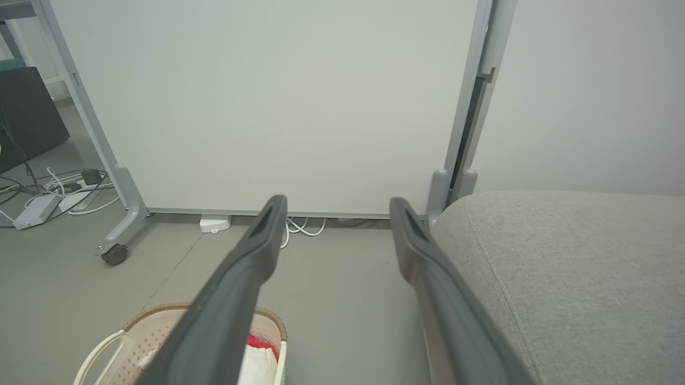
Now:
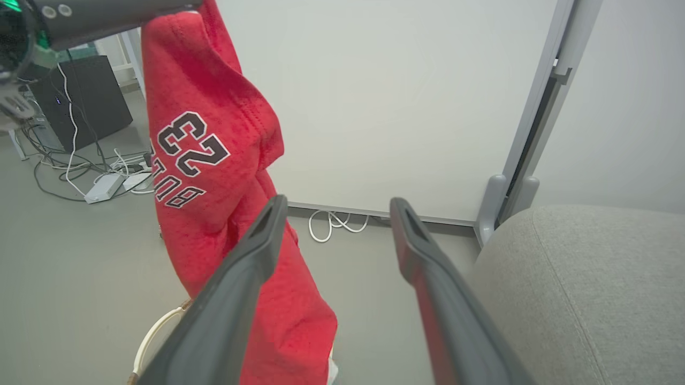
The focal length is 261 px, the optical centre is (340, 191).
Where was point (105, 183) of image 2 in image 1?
[37, 206]
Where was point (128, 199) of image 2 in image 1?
[65, 221]
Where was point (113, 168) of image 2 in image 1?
[47, 188]
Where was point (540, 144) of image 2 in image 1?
[475, 138]
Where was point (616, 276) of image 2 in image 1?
[534, 250]
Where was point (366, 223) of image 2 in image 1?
[323, 226]
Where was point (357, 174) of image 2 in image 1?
[309, 177]
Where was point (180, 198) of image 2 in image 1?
moved
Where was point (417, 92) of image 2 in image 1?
[359, 94]
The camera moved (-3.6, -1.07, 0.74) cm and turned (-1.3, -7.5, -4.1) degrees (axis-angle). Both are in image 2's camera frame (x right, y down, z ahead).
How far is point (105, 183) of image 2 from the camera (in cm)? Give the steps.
Same point in image 1: (37, 206)
Lens distortion: too large to triangulate
Estimated depth ~ 108.9 cm
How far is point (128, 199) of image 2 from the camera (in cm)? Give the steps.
Same point in image 1: (65, 221)
Lens distortion: too large to triangulate
Estimated depth ~ 103.6 cm
